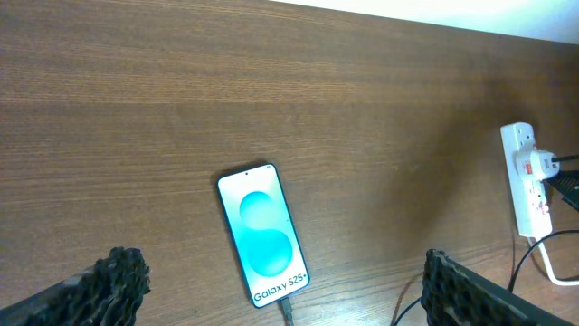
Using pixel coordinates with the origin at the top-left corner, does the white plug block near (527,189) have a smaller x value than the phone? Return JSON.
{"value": "no"}
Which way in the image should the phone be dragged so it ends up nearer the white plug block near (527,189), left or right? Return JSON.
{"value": "right"}
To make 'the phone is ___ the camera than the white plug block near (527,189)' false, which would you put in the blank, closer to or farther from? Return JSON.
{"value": "farther from"}
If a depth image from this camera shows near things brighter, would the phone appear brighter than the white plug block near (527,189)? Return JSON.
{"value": "yes"}
